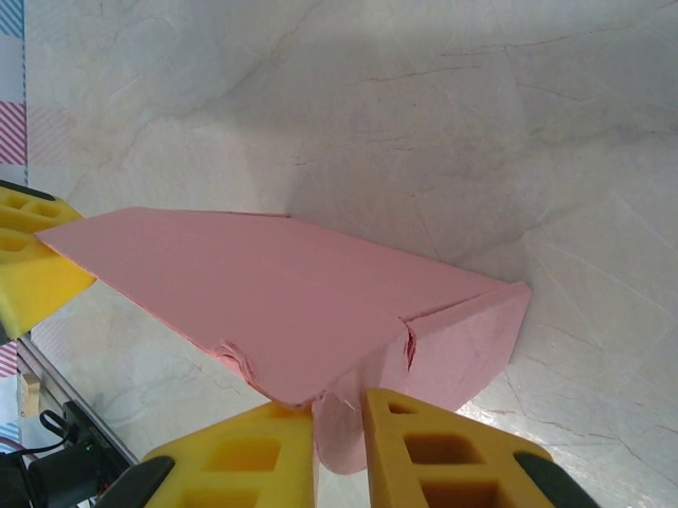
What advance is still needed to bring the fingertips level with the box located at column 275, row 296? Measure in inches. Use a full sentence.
The remaining forward travel before the fingers are even with the box located at column 275, row 296 is 1.3 in.
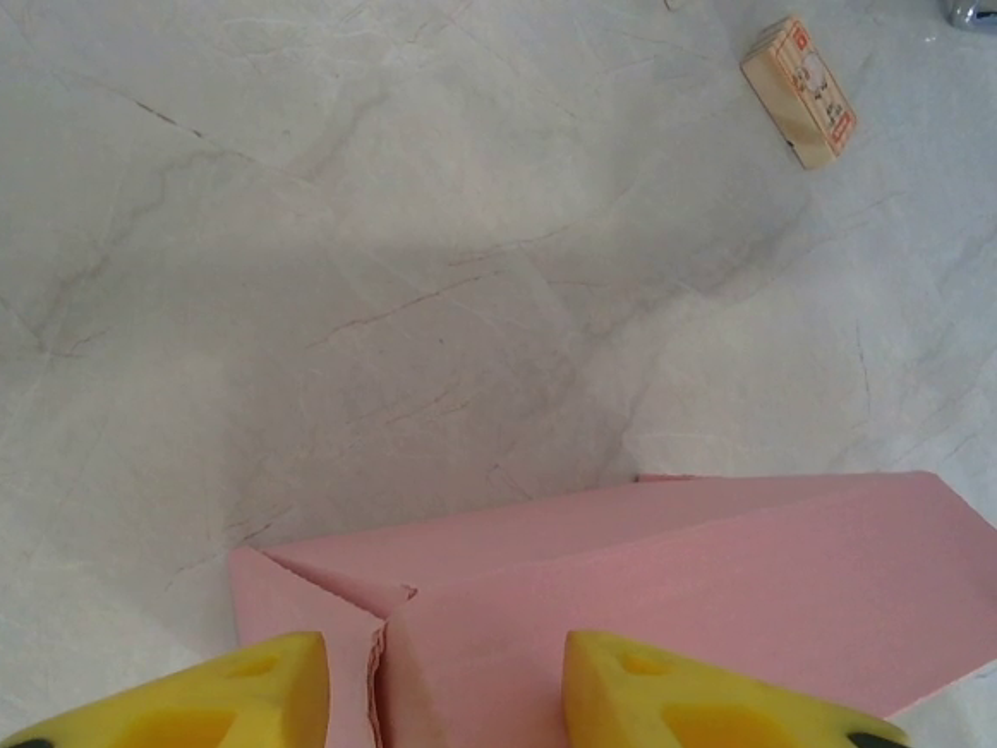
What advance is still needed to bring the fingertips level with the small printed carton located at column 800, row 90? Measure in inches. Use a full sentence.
The remaining forward travel before the fingers are even with the small printed carton is 9.8 in.
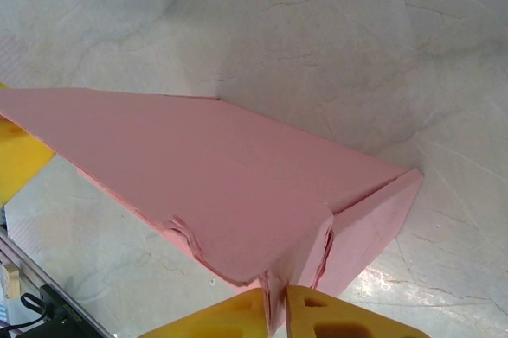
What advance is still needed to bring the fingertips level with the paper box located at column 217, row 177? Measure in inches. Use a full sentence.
The remaining forward travel before the fingers are even with the paper box located at column 217, row 177 is 1.2 in.
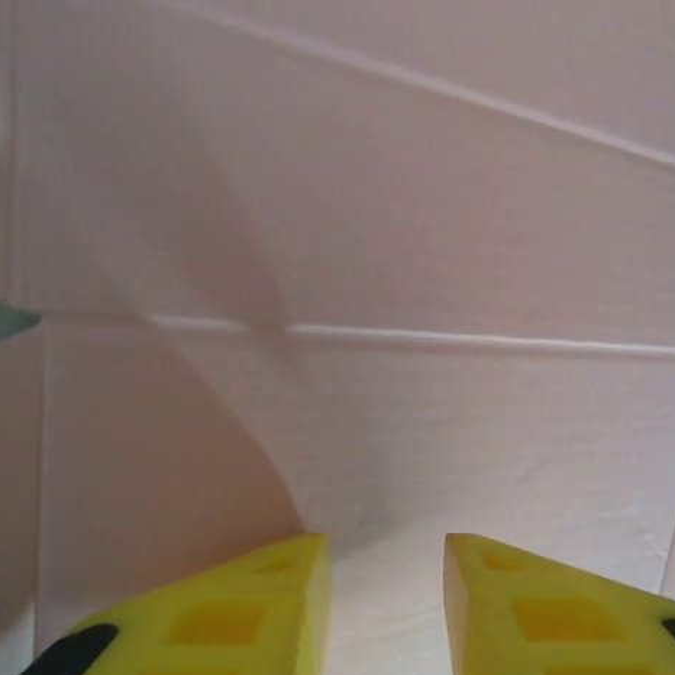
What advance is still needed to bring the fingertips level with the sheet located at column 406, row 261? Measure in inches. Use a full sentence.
The remaining forward travel before the fingers are even with the sheet located at column 406, row 261 is 0.9 in.
